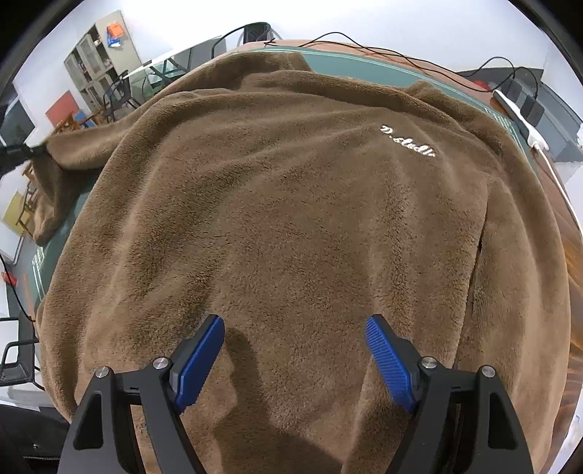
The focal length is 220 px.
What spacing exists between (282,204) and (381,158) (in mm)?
93

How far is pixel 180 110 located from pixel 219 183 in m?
0.121

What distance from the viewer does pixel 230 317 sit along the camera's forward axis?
12.3 centimetres

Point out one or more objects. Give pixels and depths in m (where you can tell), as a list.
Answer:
- power strip (520, 120)
- brown fleece sweater (291, 204): 0.150 m

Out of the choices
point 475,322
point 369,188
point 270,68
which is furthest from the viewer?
point 270,68

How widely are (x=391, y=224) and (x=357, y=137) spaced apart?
0.310 feet

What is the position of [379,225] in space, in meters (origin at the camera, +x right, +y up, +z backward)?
(0.055, 0.020, -0.139)

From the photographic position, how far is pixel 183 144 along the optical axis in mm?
177

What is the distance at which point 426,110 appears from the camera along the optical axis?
7.37 inches

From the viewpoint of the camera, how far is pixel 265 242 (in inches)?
5.53

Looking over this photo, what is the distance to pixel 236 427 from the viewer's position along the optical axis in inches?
3.82

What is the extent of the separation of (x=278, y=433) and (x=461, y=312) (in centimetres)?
12.8

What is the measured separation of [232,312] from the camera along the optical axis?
0.408 feet

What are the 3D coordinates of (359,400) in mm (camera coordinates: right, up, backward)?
(35, -79, -101)

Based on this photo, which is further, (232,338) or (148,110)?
(148,110)

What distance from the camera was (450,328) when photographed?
10.6cm

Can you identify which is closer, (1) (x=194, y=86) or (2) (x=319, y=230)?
(2) (x=319, y=230)

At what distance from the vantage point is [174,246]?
5.60 inches
